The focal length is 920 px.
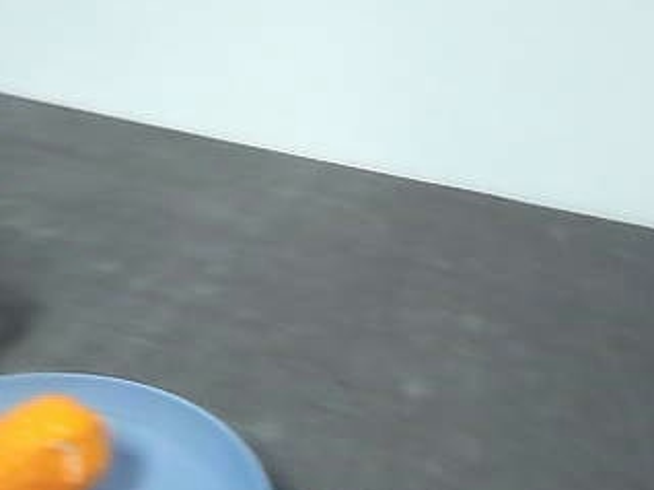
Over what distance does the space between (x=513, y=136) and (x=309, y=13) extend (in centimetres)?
18.4

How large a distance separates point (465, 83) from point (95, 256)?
12.10 inches

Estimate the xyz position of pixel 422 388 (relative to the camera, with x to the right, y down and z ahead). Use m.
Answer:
(0.053, 0.080, 0.513)

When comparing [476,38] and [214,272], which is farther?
[476,38]

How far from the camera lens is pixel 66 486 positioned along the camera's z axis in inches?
14.62

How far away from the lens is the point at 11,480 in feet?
1.178

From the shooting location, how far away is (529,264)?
2.153ft

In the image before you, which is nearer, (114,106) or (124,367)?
(124,367)

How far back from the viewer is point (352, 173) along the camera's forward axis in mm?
772

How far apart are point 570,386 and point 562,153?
246 millimetres

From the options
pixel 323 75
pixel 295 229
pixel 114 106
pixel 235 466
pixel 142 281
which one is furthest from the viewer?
pixel 114 106

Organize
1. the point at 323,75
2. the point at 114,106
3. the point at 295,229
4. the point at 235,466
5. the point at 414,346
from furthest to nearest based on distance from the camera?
the point at 114,106
the point at 323,75
the point at 295,229
the point at 414,346
the point at 235,466

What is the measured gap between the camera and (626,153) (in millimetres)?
701

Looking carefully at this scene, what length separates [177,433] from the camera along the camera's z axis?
424mm

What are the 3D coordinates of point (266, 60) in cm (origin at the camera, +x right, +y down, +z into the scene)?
(-4.9, -14.8, 75.8)

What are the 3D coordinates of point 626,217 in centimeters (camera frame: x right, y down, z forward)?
(23.3, -2.1, 72.2)

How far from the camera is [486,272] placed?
2.093 feet

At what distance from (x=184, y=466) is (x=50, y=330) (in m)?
0.158

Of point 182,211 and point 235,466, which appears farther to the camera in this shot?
point 182,211

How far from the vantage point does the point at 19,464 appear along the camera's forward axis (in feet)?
1.188

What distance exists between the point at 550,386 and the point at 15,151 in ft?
1.520

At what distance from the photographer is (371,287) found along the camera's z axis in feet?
1.990

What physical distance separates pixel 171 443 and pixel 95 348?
0.118 metres
